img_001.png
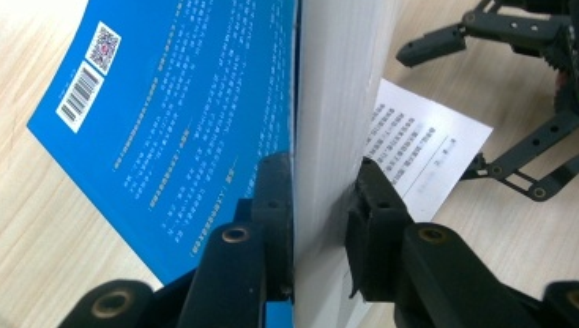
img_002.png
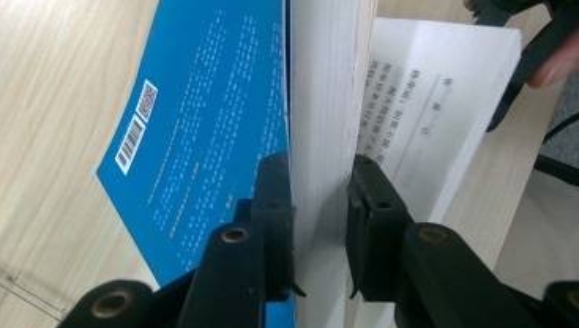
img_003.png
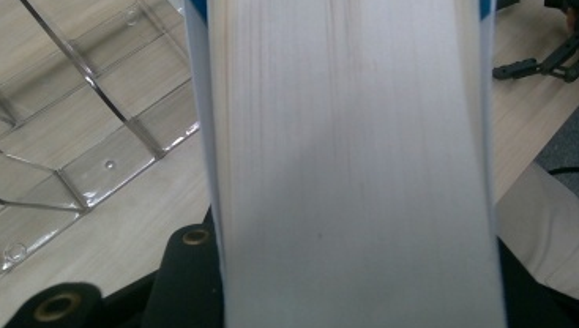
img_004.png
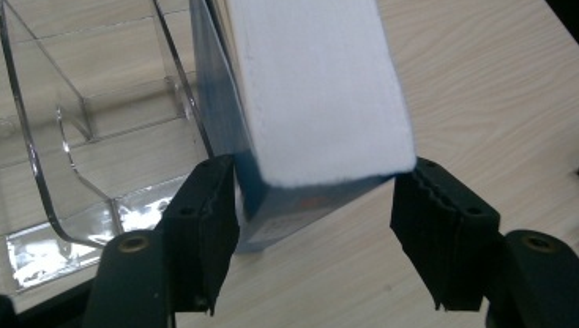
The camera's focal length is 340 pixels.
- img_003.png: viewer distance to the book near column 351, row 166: 0.06 m
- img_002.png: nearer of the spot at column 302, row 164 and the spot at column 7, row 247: the spot at column 302, row 164
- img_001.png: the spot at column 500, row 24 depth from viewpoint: 0.20 m
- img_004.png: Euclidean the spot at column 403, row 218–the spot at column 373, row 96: 0.04 m
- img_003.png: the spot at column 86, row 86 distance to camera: 0.32 m
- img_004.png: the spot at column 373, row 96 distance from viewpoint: 0.11 m
